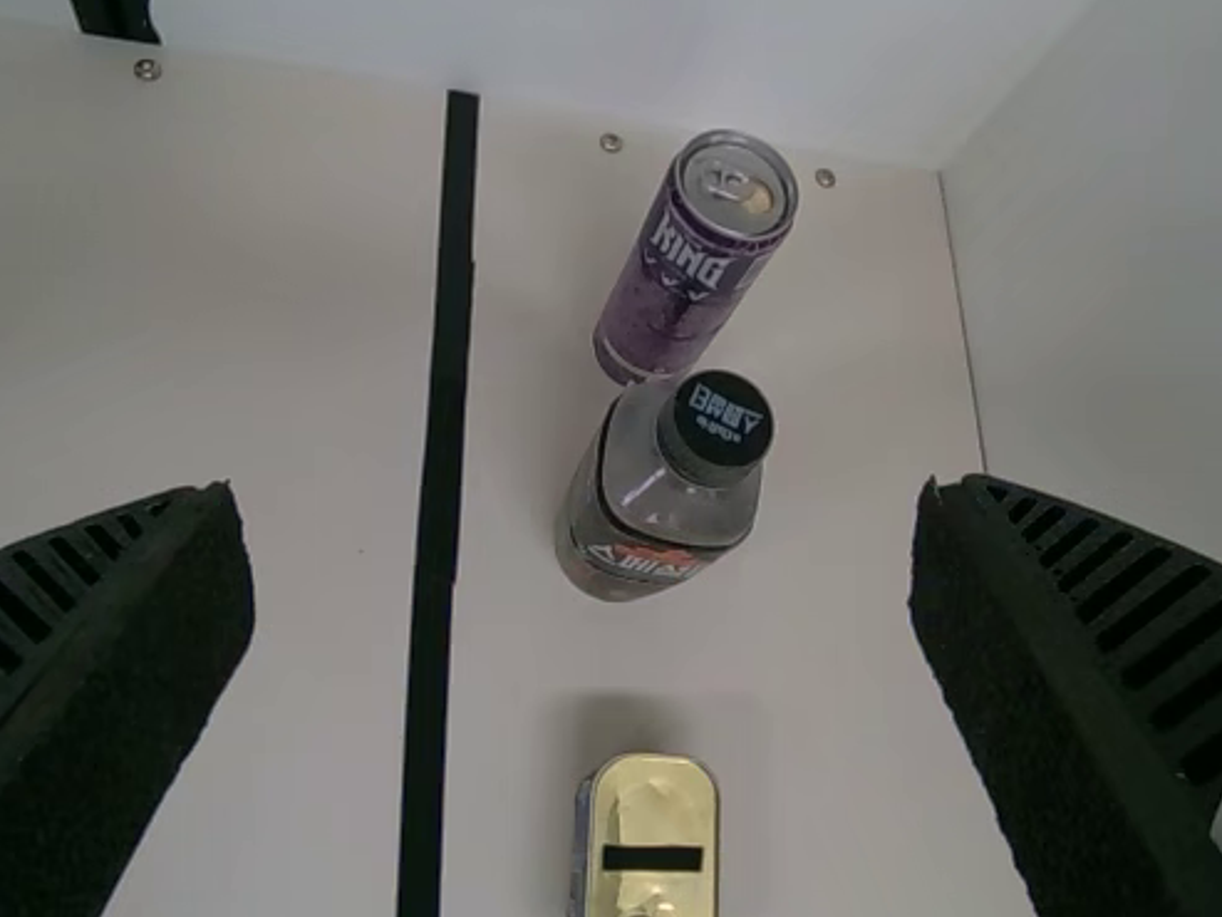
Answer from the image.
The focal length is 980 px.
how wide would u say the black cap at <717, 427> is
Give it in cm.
about 3.8 cm

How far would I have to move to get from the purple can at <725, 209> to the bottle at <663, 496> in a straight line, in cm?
about 12.4 cm

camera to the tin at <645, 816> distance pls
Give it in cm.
about 40.6 cm

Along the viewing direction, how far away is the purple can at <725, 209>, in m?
about 0.401 m

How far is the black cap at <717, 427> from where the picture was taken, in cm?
about 34.7 cm

